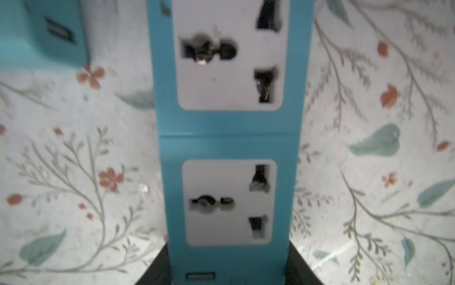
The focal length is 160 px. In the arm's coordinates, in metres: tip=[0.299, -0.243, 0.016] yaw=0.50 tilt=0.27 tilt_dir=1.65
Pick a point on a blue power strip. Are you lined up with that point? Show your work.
Blue power strip: pixel (248, 140)
Spot straight below the gripper: (225, 228)
Offset right in the picture ~ 0.006 m
Offset up in the picture ~ 0.058 m
Picture right, in the arm's axes = (cos(yaw), sin(yaw)) = (cos(0.50), sin(0.50)) = (0.878, 0.479)
Picture up, in the arm's axes = (-sin(yaw), cos(yaw)) = (-0.479, 0.878)
Move = offset right * picture right + offset up * picture up = 0.006 * (0.878, 0.479) + 0.058 * (-0.479, 0.878) = (-0.023, 0.054) m
New position = tip + move = (0.299, -0.243) + (-0.023, 0.054) = (0.276, -0.189) m
Length of the move = sqrt((-0.023)**2 + 0.054**2) = 0.059 m
Lined up (within 0.02 m)? 0.059 >= 0.02, so no
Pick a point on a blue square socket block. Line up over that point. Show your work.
Blue square socket block: pixel (41, 32)
Spot straight below the gripper: (225, 228)
Offset right in the picture ~ -0.062 m
Offset up in the picture ~ 0.092 m
Picture right, in the arm's axes = (cos(yaw), sin(yaw)) = (cos(0.50), sin(0.50)) = (0.878, 0.479)
Picture up, in the arm's axes = (-sin(yaw), cos(yaw)) = (-0.479, 0.878)
Move = offset right * picture right + offset up * picture up = -0.062 * (0.878, 0.479) + 0.092 * (-0.479, 0.878) = (-0.099, 0.051) m
New position = tip + move = (0.299, -0.243) + (-0.099, 0.051) = (0.200, -0.192) m
Length of the move = sqrt((-0.099)**2 + 0.051**2) = 0.111 m
Already lined up (within 0.02 m)? 0.111 >= 0.02, so no
